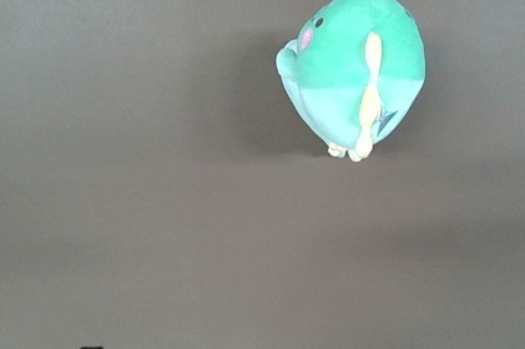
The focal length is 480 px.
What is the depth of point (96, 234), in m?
0.573
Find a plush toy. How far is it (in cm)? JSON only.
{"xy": [351, 71], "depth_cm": 35.7}
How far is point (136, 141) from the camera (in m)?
0.545
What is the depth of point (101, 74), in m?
0.527
